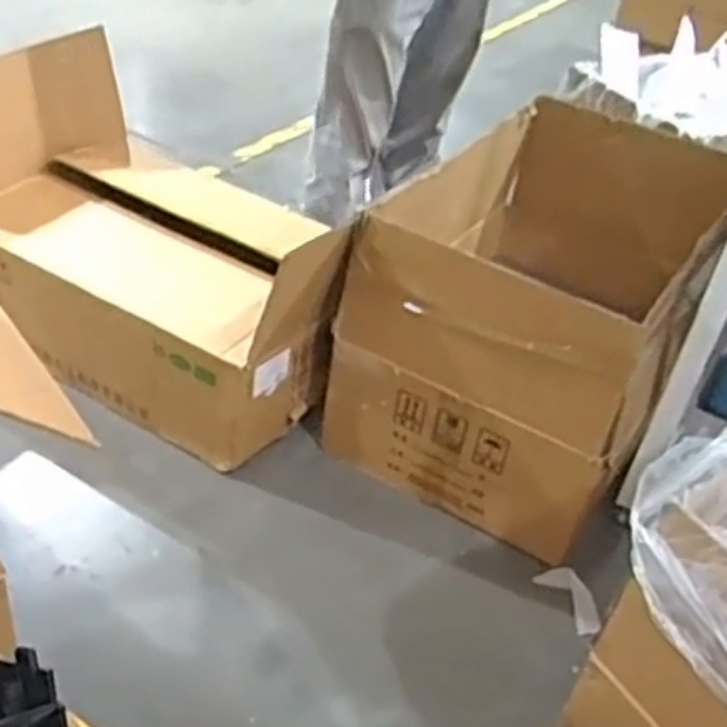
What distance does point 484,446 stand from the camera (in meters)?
1.50

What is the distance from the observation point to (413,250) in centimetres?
143.2

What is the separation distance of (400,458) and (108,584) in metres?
0.51

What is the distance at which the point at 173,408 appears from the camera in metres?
1.61

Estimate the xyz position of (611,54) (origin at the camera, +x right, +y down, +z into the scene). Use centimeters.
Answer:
(51.6, -64.1, 209.4)

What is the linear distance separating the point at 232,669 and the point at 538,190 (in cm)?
115.6

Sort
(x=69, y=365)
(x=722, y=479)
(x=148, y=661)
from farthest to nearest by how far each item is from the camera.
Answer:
(x=69, y=365) > (x=148, y=661) > (x=722, y=479)

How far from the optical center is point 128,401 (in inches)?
65.86

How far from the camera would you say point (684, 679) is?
0.94 m

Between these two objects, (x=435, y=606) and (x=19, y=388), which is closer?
(x=19, y=388)

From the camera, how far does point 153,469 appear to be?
160.1 cm

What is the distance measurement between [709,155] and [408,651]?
1024 mm

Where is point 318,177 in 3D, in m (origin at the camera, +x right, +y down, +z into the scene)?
(-0.089, -0.360, 1.908)

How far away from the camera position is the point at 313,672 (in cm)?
134.5

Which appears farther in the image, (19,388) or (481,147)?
(481,147)

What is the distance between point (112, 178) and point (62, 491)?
0.63 m

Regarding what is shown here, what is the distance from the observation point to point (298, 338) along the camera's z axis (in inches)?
61.40

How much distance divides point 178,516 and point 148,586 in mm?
161

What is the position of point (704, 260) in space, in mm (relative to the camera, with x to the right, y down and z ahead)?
(492, -146, 1427)

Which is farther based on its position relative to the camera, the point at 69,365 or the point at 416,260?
the point at 69,365

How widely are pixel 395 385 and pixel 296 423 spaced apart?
0.22 meters

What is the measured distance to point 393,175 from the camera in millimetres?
2096

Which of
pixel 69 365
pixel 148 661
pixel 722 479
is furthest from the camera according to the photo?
pixel 69 365
